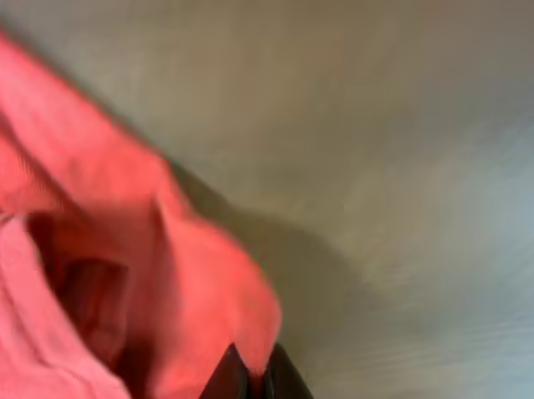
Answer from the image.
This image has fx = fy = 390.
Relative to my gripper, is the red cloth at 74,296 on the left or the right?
left

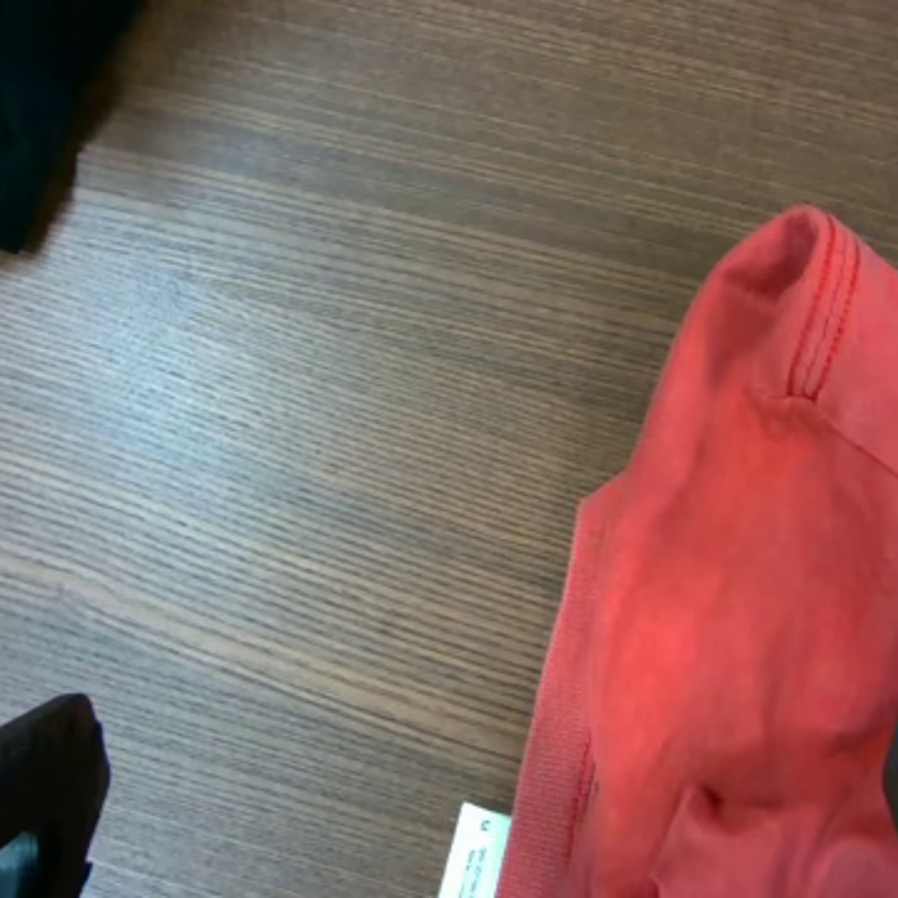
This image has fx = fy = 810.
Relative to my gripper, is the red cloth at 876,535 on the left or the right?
right

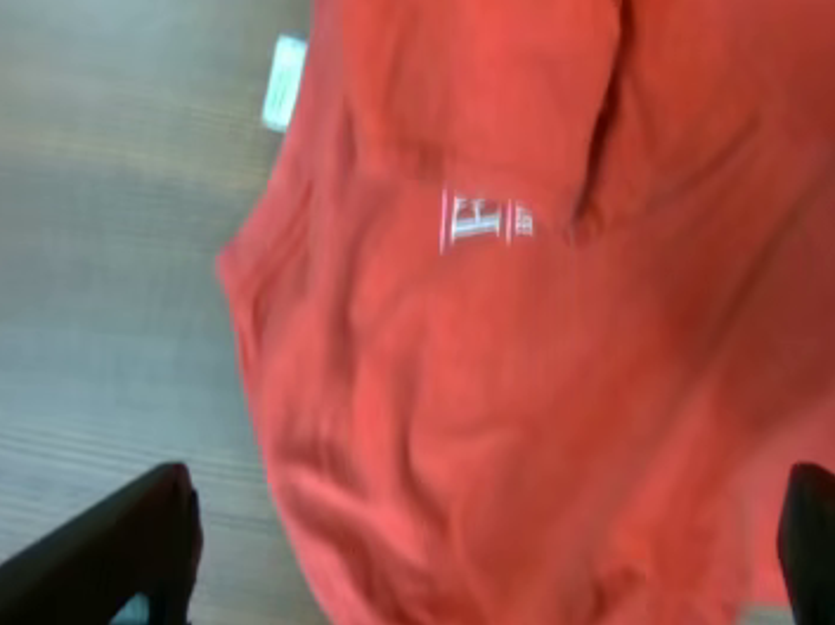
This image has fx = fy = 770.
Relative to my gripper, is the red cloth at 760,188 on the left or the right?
right

